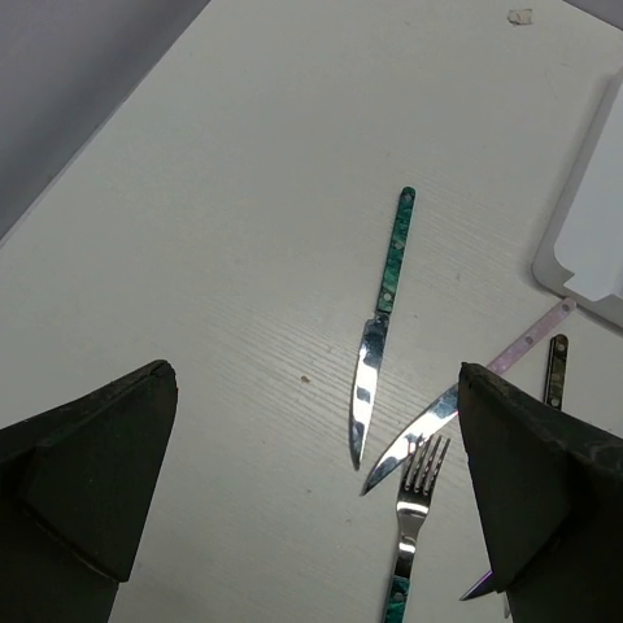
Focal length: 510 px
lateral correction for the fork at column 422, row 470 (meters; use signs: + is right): +0.07
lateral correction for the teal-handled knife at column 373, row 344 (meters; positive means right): +0.04
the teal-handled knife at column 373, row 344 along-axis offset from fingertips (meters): 0.15
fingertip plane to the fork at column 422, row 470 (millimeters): 66
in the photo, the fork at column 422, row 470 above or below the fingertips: below
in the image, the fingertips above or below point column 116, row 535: above
